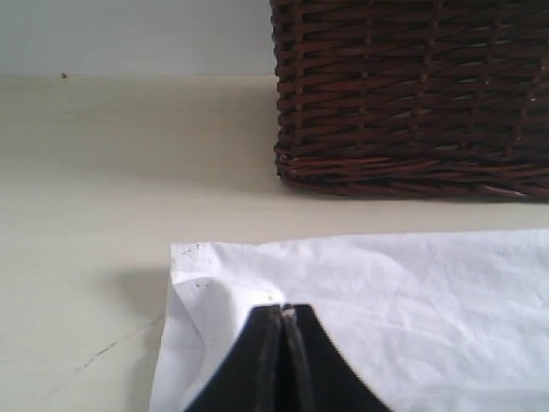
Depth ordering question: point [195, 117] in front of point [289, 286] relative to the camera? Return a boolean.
False
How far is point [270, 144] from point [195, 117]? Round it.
About 4 inches, straight-line.
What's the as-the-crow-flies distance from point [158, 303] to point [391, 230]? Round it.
7 inches
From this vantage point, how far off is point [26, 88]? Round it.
Close to 25 inches.
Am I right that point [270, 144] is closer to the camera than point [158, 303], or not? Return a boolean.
False
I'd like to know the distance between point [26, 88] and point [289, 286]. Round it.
~17 inches
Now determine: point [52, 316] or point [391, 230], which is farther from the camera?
It's point [391, 230].
